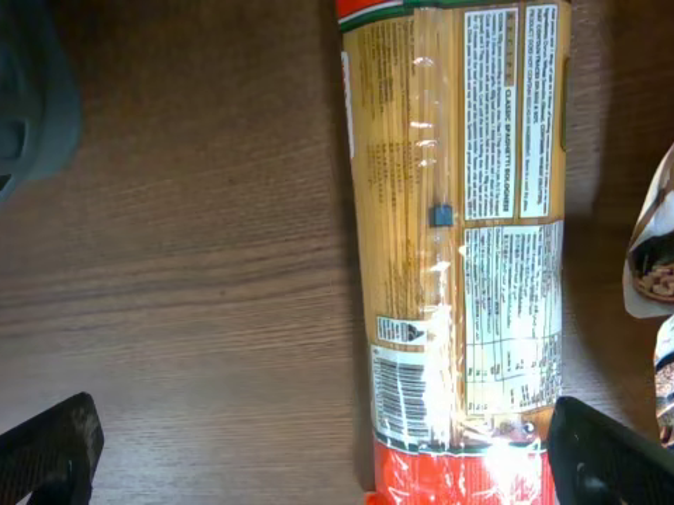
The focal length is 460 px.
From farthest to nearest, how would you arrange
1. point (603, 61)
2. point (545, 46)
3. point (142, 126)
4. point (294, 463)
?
1. point (294, 463)
2. point (142, 126)
3. point (603, 61)
4. point (545, 46)

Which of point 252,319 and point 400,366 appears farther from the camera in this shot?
point 252,319

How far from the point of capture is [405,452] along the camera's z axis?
0.203 m

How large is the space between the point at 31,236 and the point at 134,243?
6.6 cm

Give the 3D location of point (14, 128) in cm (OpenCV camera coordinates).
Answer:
(-13.2, -5.1, 18.1)

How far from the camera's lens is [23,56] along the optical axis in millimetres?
189

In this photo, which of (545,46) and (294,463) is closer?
(545,46)

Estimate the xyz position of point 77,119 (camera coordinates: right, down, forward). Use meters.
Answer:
(-0.132, -0.067, 0.226)

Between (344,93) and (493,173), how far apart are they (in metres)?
0.078

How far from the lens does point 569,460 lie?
88 millimetres

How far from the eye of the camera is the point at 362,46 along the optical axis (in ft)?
0.569

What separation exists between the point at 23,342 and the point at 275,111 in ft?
0.702

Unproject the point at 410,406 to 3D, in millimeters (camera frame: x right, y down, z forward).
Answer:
(32, 66, 197)

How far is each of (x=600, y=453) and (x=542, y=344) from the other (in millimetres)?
119

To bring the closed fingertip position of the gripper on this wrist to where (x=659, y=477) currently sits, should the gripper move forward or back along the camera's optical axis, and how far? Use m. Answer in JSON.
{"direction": "back", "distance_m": 0.029}

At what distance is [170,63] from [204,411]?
18.8cm

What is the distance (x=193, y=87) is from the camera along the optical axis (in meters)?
0.218

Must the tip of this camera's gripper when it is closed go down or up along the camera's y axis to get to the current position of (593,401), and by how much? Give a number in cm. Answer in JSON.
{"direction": "down", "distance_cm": 3.6}

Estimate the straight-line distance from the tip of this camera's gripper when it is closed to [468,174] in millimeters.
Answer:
113

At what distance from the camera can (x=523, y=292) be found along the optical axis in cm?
18.3

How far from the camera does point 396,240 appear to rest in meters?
0.184

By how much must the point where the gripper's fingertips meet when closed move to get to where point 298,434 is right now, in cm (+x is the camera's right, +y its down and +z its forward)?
(-1.9, 6.6, 15.7)

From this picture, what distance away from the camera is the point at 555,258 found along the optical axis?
0.604 ft

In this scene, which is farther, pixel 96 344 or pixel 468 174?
pixel 96 344

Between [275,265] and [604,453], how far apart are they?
0.571 ft

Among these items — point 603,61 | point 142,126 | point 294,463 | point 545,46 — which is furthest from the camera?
point 294,463

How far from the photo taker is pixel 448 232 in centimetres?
17.8
